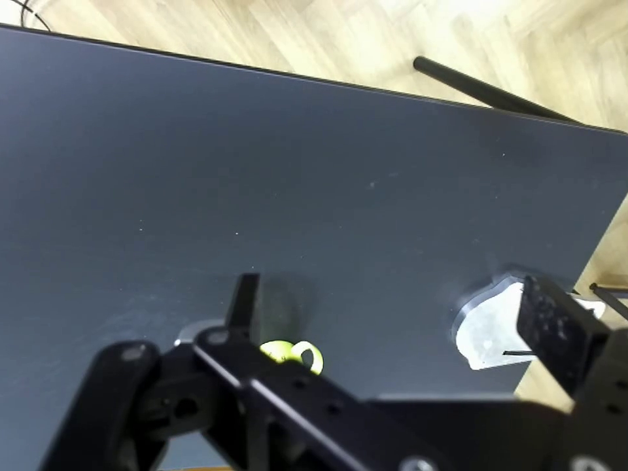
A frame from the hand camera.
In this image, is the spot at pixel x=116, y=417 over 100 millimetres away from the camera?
nope
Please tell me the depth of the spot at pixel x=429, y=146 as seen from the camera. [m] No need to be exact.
approximately 0.64 metres
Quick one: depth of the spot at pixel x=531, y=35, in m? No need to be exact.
approximately 1.45 metres
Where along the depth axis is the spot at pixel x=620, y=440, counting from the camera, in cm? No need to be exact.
approximately 8 centimetres
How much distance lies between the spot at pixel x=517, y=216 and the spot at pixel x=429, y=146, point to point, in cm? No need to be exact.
approximately 21 centimetres
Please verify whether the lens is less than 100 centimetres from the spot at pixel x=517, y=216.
yep
